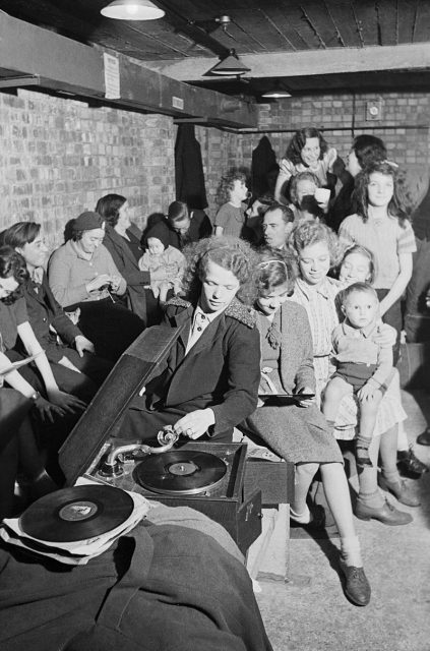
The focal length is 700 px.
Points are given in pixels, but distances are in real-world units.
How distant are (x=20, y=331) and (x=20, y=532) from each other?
104 inches

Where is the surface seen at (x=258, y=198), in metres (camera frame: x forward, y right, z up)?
(6.77, 0.42, 1.22)

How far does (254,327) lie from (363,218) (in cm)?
192

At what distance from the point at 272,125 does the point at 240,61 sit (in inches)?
201

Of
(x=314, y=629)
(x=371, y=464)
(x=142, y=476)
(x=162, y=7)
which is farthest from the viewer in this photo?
(x=162, y=7)

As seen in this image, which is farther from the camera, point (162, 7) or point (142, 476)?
point (162, 7)

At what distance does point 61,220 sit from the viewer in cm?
584

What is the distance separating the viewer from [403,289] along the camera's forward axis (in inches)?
193

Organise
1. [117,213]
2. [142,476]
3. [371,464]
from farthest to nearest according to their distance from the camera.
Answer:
[117,213] → [371,464] → [142,476]

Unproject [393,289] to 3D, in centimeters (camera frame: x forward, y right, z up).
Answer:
(488, 124, 25)

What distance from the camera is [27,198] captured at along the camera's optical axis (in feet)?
17.4

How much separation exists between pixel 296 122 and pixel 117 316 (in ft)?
24.5

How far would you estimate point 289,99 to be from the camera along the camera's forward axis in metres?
11.7

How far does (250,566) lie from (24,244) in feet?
8.90

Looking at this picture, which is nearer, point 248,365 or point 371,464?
point 248,365

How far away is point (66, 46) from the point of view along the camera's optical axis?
5.01 meters

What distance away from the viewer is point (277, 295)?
3.73 meters

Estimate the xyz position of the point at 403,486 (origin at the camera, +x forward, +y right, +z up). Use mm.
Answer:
(4312, 1153, -988)

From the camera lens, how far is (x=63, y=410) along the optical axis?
416cm

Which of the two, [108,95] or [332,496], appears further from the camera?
[108,95]

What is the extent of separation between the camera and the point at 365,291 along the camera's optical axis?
4.04 m

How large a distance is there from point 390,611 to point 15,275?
2703 millimetres

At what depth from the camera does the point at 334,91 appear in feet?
37.6
